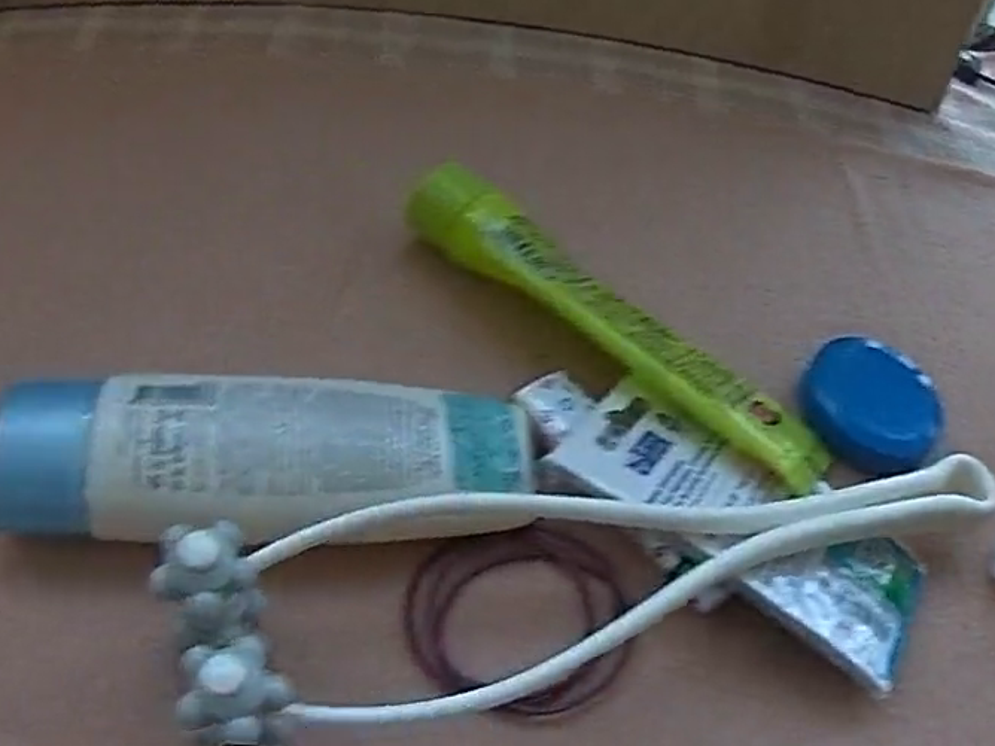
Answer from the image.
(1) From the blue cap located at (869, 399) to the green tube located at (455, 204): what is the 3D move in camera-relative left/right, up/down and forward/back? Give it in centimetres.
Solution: Left by 13.1cm, up by 5.9cm, back by 1.2cm
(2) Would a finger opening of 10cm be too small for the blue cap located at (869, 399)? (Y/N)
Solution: N
